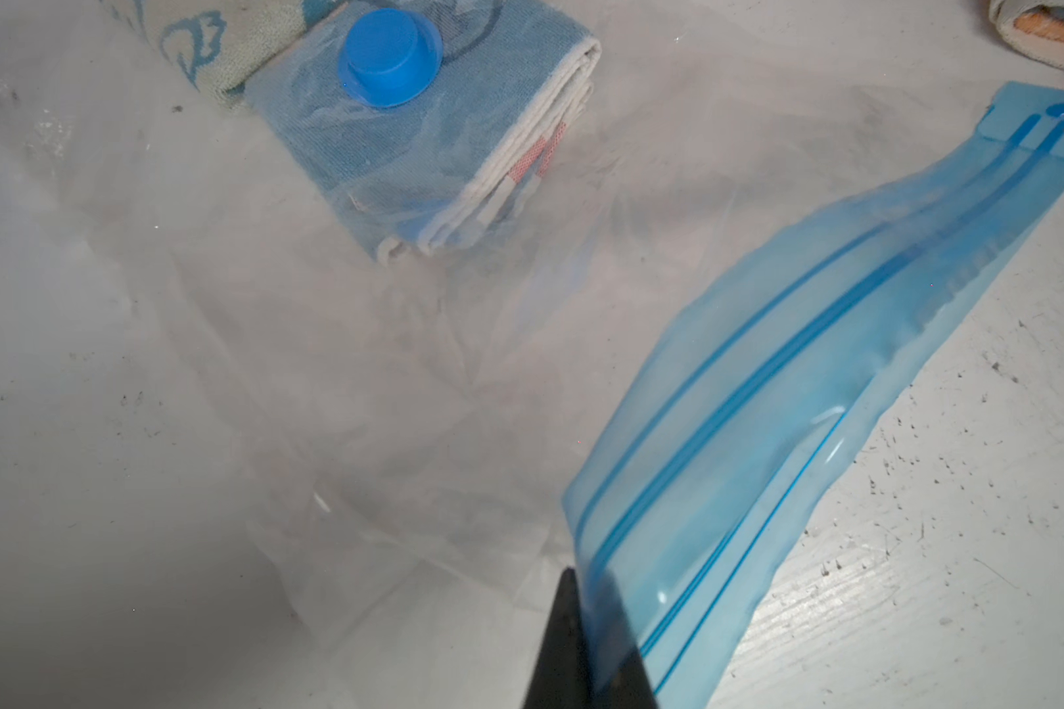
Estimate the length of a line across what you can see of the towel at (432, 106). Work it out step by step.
Physical size ≈ 14.8 cm
Endpoints: (323, 193), (555, 9)
Apparent size = √((555 - 323)² + (193 - 9)²) = 296 px
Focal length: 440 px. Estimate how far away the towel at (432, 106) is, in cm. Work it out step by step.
Depth = focal length · physical size / apparent size = 440 · 14.8 / 296 = 22.0 cm
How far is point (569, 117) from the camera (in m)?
0.240
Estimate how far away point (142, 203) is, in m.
0.241
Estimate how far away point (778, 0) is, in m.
0.260
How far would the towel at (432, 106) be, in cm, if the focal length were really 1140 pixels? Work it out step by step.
Depth = focal length · physical size / apparent size = 1140 · 14.8 / 296 = 57.0 cm
